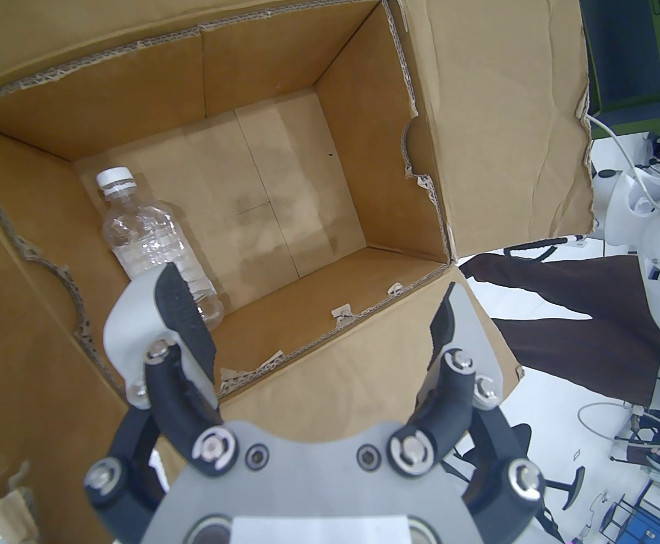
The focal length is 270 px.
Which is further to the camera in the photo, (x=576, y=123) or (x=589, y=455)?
(x=589, y=455)

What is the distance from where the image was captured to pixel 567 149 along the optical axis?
0.694 feet

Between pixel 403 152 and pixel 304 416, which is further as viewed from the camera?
pixel 403 152

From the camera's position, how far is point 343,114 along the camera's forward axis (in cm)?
30.4

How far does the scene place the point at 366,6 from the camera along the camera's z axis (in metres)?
0.192

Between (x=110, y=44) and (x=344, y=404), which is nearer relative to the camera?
(x=110, y=44)

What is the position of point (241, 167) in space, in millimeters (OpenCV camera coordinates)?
(-107, -126, 309)

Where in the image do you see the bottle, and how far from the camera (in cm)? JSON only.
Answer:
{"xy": [155, 247], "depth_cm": 25.1}

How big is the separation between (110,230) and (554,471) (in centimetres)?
293.6

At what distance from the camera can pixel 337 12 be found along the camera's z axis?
186mm

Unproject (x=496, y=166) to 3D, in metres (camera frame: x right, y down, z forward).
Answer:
(0.143, -0.091, 0.227)

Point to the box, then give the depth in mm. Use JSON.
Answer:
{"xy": [260, 61], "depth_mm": 214}

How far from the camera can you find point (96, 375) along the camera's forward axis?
151 millimetres

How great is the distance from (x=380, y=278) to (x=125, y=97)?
0.874ft

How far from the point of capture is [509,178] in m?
0.229

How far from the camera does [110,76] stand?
0.147 meters

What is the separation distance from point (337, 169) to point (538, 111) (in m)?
0.220

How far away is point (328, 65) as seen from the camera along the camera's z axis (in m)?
0.280

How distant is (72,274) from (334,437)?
0.227 meters
